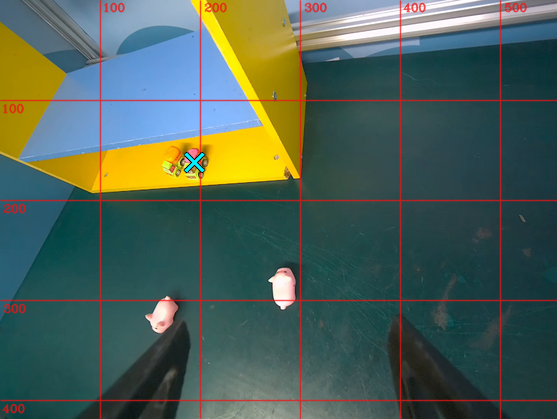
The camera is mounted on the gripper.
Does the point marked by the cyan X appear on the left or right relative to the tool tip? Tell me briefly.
For the point marked by the cyan X, it's left.

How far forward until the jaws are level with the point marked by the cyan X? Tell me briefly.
The point marked by the cyan X is 0.351 meters ahead.

